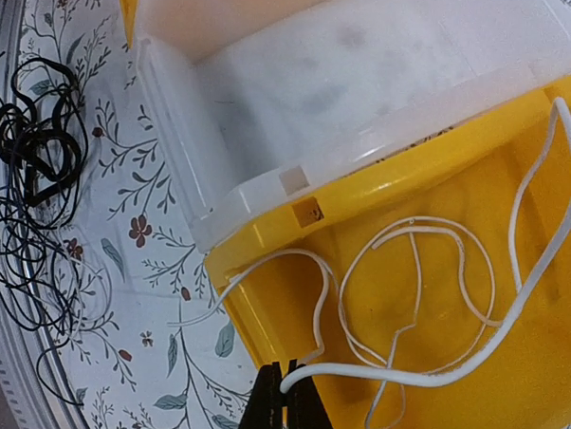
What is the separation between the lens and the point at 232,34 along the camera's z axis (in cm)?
16.4

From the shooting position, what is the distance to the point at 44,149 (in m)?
0.203

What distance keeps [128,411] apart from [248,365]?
109 mm

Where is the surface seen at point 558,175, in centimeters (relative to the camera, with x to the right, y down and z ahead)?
(14.5, -2.0, 12.9)

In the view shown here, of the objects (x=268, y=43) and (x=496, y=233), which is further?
(x=268, y=43)

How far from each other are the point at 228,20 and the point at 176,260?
0.138m

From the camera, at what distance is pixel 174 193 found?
18.0cm

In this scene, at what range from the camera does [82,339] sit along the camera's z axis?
19.3 centimetres

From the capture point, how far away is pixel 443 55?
0.152 meters

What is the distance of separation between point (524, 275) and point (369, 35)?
15.9cm

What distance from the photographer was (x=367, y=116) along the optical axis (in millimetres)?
159

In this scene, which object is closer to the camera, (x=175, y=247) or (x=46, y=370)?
(x=175, y=247)

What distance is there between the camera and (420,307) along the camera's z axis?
0.500 ft

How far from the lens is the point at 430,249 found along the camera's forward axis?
152 mm

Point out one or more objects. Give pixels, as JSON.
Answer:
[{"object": "pale white cable", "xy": [419, 284]}]

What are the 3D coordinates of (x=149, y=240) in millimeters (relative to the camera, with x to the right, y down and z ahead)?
(-82, 16, 183)

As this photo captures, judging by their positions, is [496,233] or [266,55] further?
[266,55]

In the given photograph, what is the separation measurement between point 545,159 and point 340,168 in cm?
13.6
